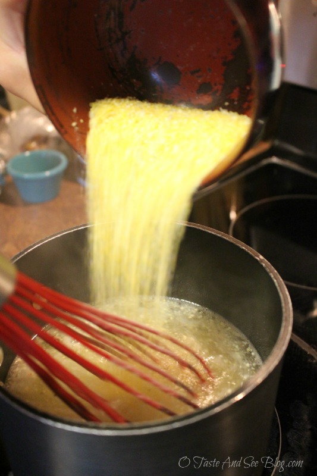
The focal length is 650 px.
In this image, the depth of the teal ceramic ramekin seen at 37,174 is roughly 0.794 m.
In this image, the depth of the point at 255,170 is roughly 0.808 m.
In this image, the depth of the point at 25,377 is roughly 0.546 m.
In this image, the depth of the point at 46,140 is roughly 0.889 m.
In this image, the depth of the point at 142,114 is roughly 0.566 m.
